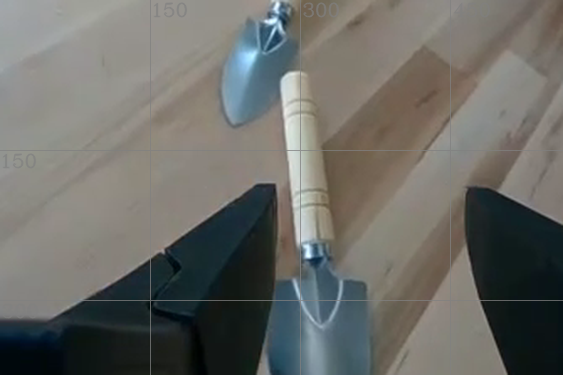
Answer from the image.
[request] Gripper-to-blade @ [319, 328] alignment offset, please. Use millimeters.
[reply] left 10 millimetres and down 104 millimetres
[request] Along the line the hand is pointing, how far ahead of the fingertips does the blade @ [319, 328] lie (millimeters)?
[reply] 86 millimetres
